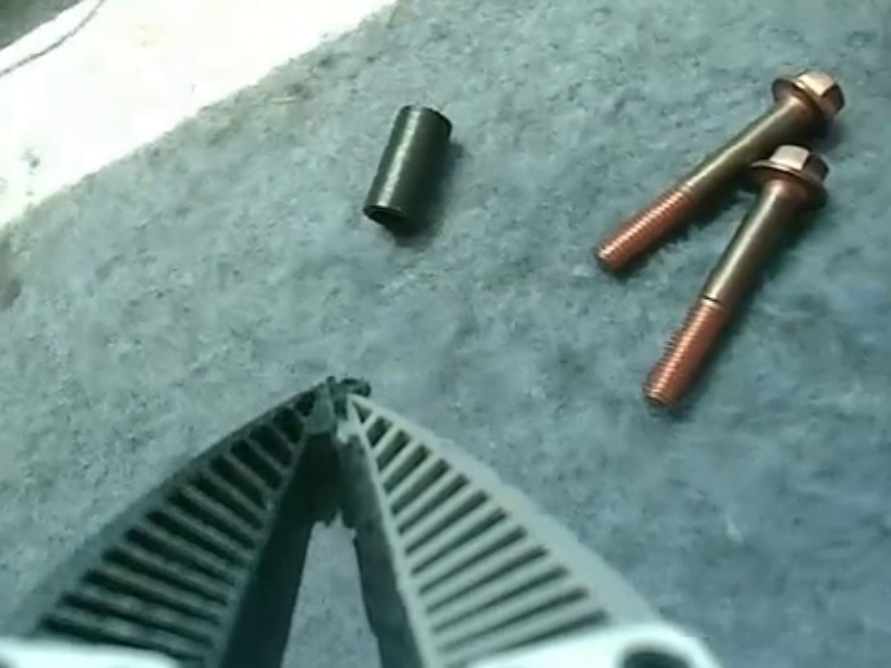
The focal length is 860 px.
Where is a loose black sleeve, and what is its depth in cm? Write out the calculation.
Location: (408, 169)
Opposite edges: (388, 227), (430, 108)
Size in the image = sqrt((430 - 388)^2 + (227 - 108)^2) = 126 px
Physical size: about 3.8 cm
Distance from the camera = focal length * physical size / size in the image = 860 * 3.8 / 126 = 25.9 cm
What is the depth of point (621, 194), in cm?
24.4
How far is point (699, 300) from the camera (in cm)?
22.0
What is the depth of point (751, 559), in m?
0.20
